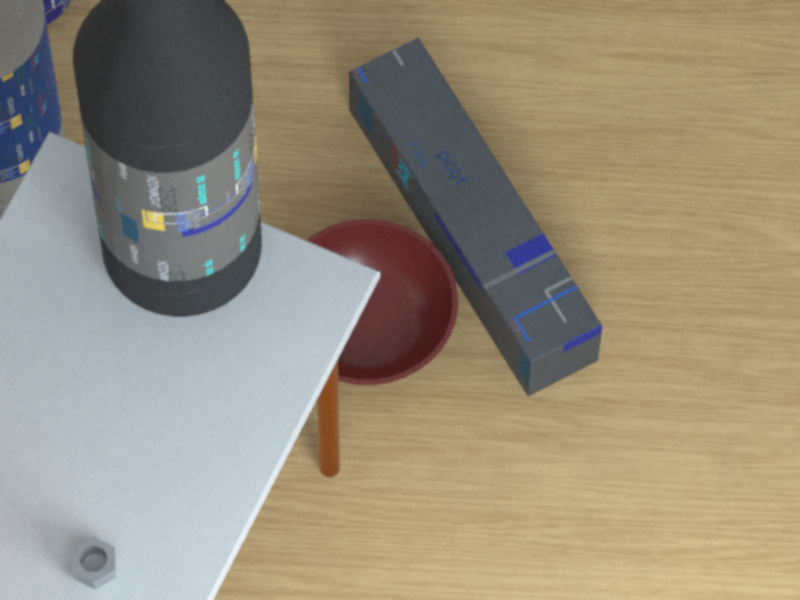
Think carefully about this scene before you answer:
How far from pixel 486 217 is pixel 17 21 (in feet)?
0.910

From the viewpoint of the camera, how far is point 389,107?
6.465 feet

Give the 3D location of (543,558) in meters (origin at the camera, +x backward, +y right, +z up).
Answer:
(-1.913, 0.074, -0.133)

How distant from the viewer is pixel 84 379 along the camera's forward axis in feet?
5.656

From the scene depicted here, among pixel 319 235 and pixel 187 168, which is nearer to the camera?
pixel 187 168

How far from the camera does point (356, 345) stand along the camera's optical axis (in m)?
1.958

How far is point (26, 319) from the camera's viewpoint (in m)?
1.737

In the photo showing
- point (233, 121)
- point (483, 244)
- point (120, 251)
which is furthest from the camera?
point (483, 244)

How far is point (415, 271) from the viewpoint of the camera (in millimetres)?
1967

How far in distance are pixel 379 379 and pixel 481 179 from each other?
0.121 meters

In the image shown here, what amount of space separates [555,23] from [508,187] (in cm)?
13.6

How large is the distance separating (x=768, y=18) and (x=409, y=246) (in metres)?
0.250

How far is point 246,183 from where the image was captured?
1.657 m

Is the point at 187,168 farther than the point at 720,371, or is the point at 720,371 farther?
the point at 720,371

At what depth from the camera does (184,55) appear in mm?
1545

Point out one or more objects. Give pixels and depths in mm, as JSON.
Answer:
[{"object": "box", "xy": [474, 217], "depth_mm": 1944}]

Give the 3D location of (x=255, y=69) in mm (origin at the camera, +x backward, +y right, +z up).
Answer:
(-2032, -79, 126)

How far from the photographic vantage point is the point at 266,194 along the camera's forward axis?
6.562 feet
